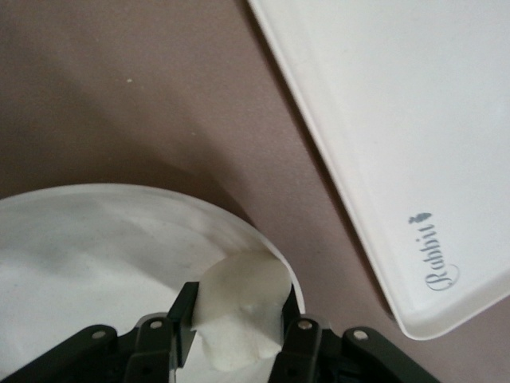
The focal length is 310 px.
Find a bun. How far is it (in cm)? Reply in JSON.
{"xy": [243, 281], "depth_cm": 13.8}
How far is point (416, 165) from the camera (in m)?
0.174
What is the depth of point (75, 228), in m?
0.140
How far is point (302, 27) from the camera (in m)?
0.128
